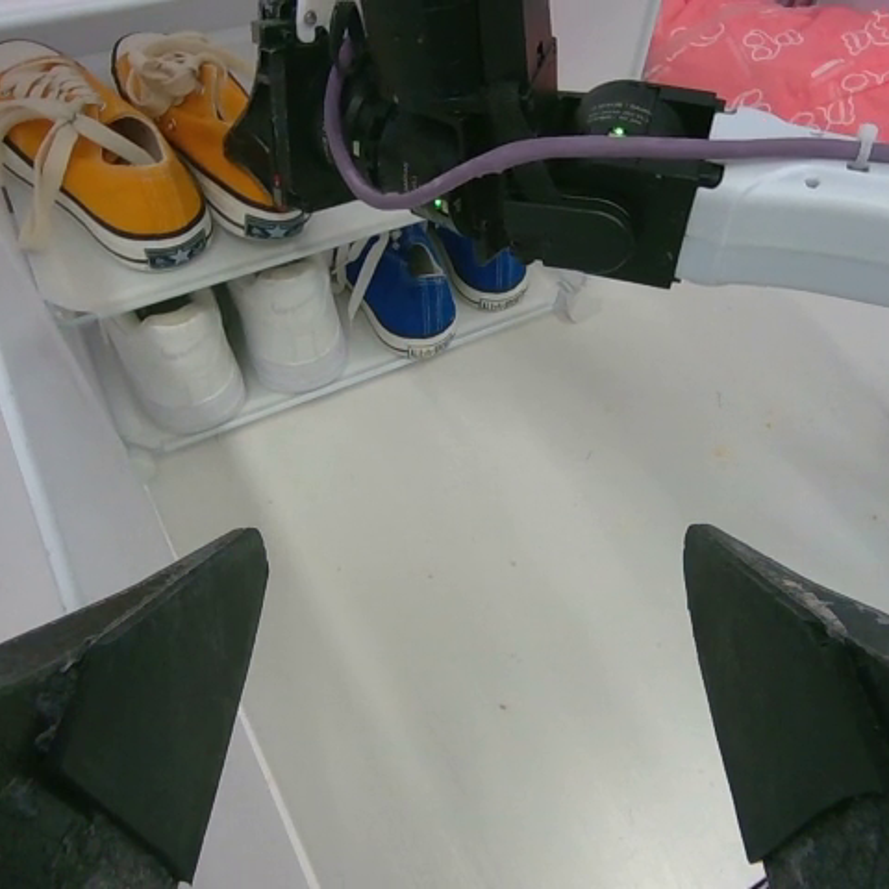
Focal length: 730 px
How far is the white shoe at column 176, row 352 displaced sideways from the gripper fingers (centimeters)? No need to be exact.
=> I'd say 20 cm left.
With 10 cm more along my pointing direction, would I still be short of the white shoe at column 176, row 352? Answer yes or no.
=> Yes
